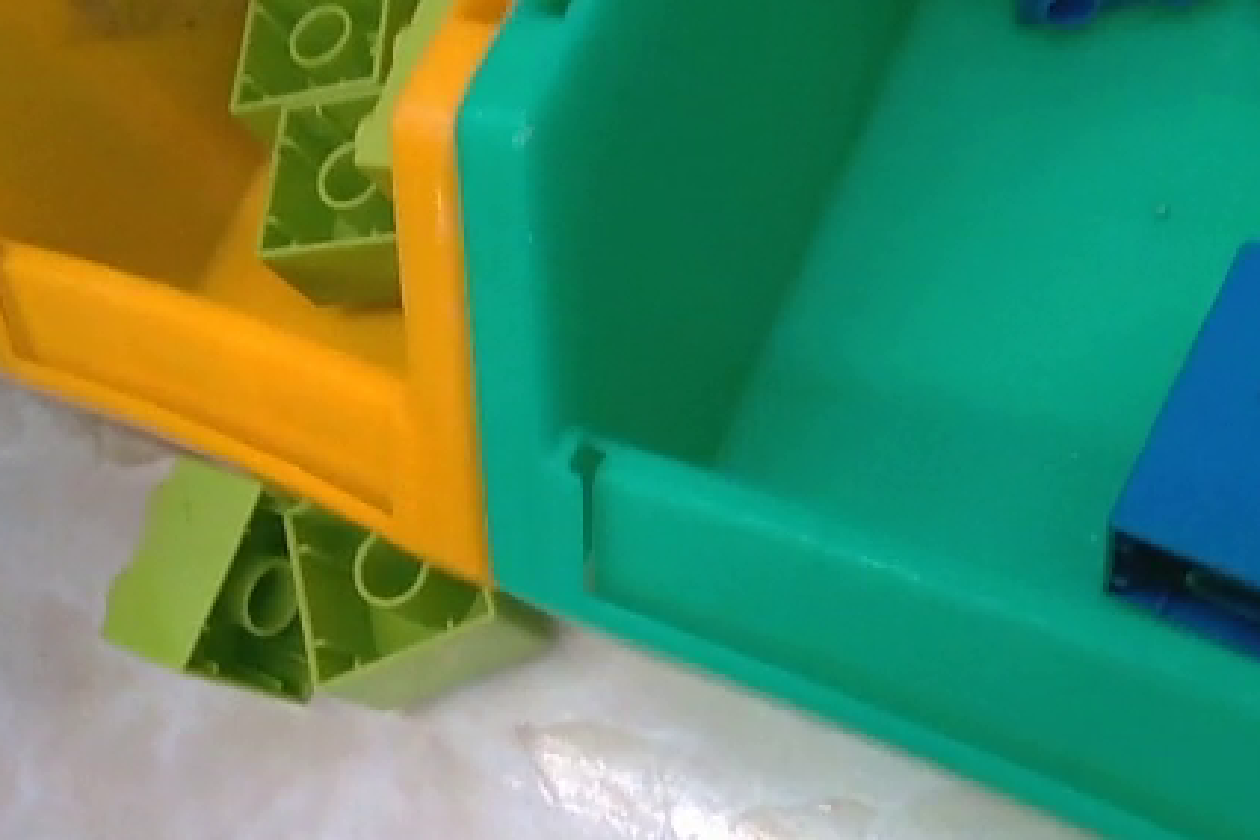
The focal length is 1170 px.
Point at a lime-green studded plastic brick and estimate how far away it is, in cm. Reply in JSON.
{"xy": [199, 601], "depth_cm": 17.6}
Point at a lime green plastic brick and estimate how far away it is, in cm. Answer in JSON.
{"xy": [329, 246], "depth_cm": 19.6}
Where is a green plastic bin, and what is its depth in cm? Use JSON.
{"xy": [850, 258], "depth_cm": 18.3}
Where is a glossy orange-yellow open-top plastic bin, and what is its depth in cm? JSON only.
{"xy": [42, 1], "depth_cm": 19.3}
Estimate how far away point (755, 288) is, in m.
0.17
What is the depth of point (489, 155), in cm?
11.8
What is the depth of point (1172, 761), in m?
0.11
